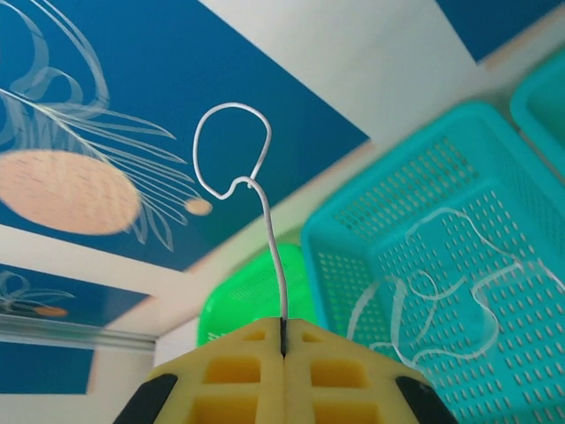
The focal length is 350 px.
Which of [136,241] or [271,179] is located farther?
[136,241]

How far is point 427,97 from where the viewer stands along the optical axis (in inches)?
14.07

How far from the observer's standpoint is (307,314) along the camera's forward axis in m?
0.54

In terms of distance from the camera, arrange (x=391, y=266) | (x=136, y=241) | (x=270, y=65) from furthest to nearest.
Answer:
1. (x=136, y=241)
2. (x=391, y=266)
3. (x=270, y=65)

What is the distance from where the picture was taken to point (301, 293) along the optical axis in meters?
0.56

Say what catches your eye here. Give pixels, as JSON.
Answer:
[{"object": "pale cable", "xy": [275, 256]}]

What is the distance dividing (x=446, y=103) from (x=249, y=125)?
0.21m

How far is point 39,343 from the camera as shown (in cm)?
76.6

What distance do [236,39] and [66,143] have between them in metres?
0.21

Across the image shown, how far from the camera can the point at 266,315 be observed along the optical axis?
0.61 m

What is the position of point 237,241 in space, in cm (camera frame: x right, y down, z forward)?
(-6.9, 4.7, 55.8)

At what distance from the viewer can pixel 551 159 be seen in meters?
0.28

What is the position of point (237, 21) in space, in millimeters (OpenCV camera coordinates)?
(-35, -153, 277)

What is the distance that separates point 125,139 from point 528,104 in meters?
0.39

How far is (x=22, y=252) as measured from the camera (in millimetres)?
528

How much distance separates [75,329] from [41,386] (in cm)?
12.6

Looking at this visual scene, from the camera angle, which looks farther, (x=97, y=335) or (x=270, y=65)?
(x=97, y=335)

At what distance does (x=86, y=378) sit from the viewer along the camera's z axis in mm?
797
